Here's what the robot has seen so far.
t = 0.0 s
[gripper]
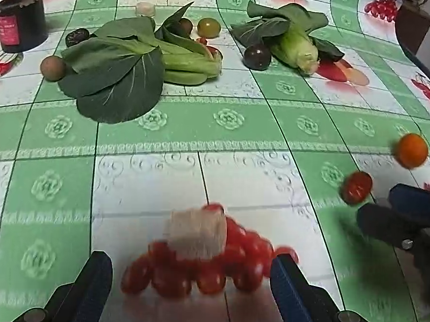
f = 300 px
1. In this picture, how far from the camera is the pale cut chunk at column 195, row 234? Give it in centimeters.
Around 14cm.
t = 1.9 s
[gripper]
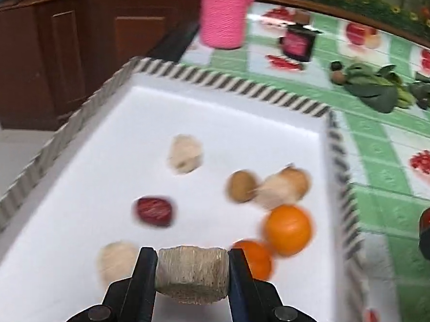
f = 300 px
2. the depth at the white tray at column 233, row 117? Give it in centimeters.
The white tray at column 233, row 117 sits about 31cm away.
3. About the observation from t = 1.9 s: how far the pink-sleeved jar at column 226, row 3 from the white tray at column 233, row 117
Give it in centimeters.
Around 24cm.
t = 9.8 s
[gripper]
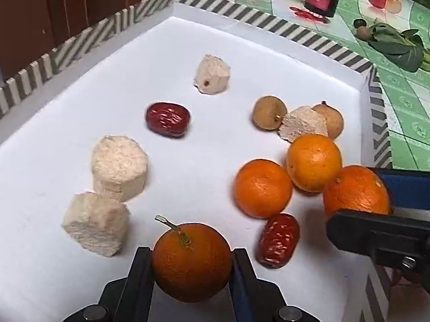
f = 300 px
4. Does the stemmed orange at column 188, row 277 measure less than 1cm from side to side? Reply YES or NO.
NO
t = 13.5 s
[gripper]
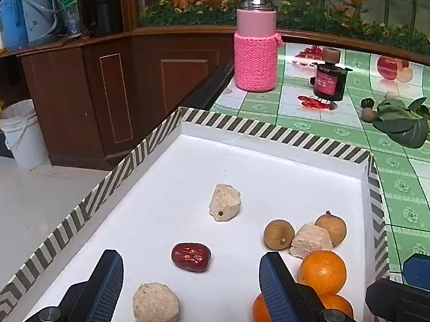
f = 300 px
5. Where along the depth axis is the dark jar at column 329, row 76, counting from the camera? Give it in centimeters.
Looks like 45cm.
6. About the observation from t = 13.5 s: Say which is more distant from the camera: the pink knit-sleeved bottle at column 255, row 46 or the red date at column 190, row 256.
The pink knit-sleeved bottle is deeper.
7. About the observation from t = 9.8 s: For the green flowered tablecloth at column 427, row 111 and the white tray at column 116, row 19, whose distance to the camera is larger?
It would be the green flowered tablecloth.
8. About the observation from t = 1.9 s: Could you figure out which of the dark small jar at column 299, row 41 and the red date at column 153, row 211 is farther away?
The dark small jar is more distant.
